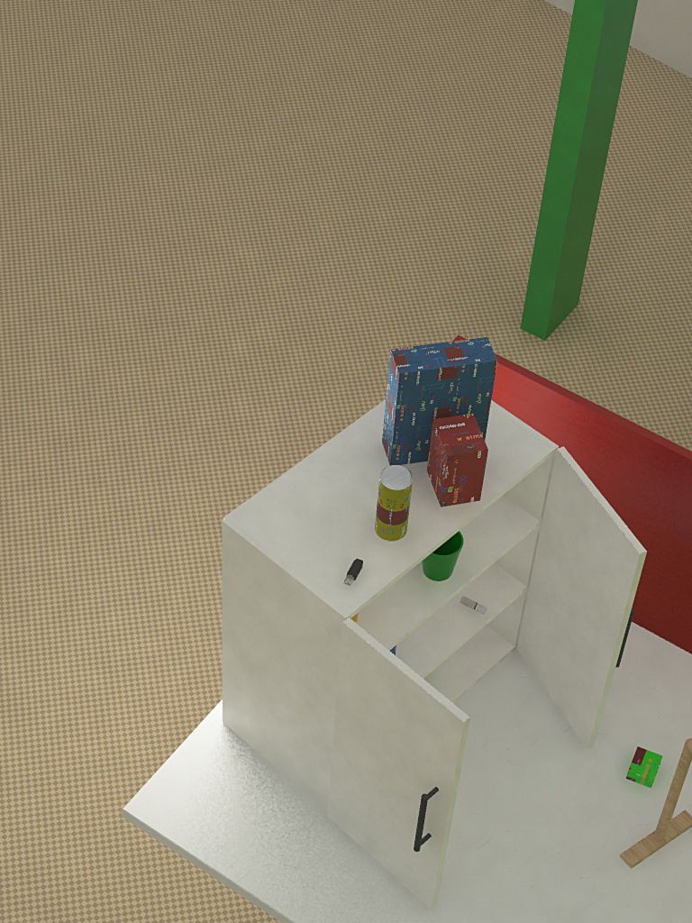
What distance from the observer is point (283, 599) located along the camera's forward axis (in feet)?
9.662

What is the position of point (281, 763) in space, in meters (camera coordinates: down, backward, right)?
(0.548, -3.287, -0.117)

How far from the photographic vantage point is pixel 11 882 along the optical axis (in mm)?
3850

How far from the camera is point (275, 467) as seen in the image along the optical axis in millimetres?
4690

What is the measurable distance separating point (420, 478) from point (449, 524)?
109 millimetres

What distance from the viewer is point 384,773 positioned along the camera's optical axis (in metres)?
2.993

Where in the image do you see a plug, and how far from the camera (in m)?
(353,571), 2.877 m

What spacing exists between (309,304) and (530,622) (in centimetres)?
190.3

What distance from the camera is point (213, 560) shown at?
4471 mm

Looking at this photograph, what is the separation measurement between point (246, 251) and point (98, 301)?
47.1 cm

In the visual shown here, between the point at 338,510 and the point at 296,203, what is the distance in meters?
2.581

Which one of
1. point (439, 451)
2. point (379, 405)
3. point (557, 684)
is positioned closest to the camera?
point (439, 451)

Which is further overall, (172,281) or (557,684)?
(172,281)

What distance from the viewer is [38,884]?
3850 millimetres

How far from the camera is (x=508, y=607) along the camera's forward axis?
3454 millimetres

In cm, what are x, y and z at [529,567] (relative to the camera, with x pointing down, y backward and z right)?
(19.5, -333.5, 33.8)

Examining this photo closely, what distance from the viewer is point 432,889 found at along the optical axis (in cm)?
308.8

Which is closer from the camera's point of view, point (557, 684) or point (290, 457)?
point (557, 684)
